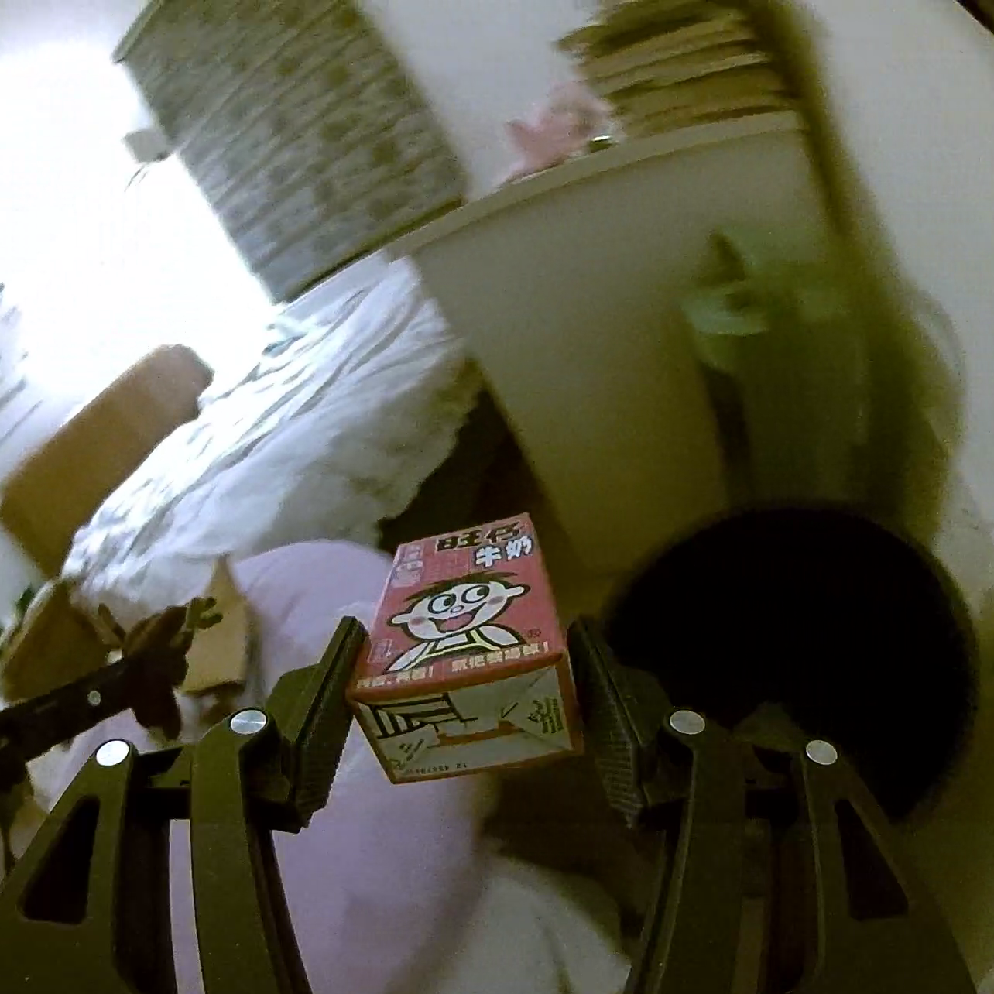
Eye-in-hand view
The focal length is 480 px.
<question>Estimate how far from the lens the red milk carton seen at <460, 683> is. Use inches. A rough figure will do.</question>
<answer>4 in</answer>
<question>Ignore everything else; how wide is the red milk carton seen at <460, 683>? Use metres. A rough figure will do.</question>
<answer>0.05 m</answer>
